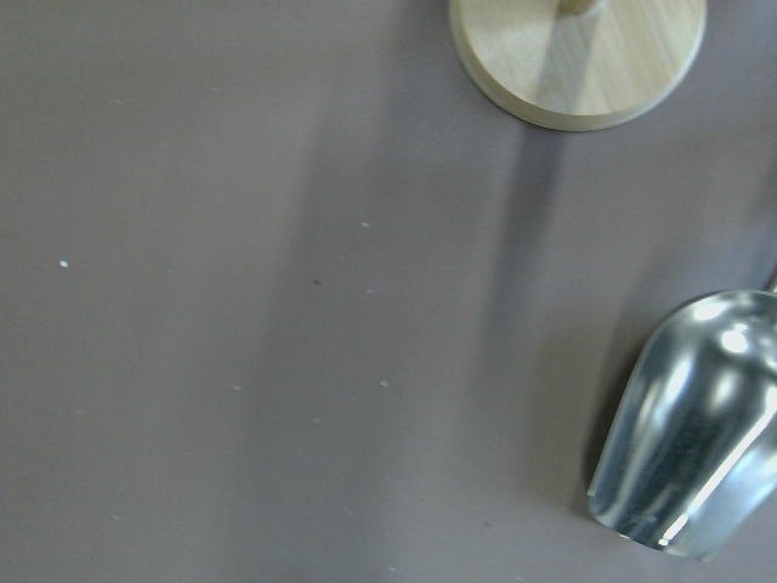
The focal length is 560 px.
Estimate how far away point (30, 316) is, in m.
0.322
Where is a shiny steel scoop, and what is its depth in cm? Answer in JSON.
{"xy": [686, 467], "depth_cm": 28.2}
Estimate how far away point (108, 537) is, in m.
0.312
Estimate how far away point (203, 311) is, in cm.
32.3
